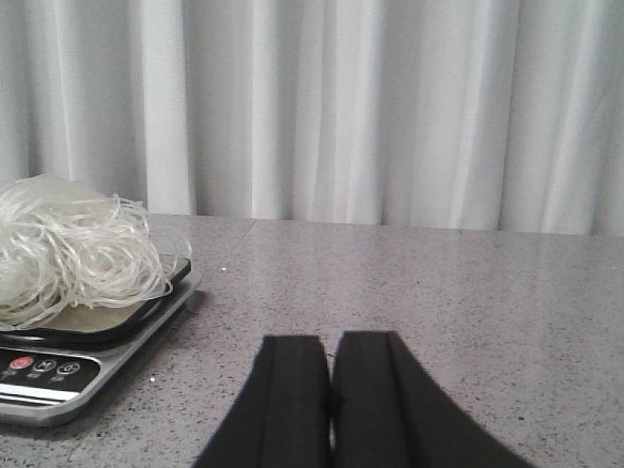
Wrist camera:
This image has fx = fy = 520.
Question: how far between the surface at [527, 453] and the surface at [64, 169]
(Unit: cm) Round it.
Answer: 70 centimetres

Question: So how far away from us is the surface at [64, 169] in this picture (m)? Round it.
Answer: 0.76 metres

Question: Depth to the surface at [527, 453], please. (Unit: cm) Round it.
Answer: 28 centimetres

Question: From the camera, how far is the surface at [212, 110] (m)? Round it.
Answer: 0.72 metres

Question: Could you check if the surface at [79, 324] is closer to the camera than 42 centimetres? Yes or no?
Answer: yes

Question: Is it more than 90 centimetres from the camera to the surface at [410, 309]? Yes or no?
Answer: no

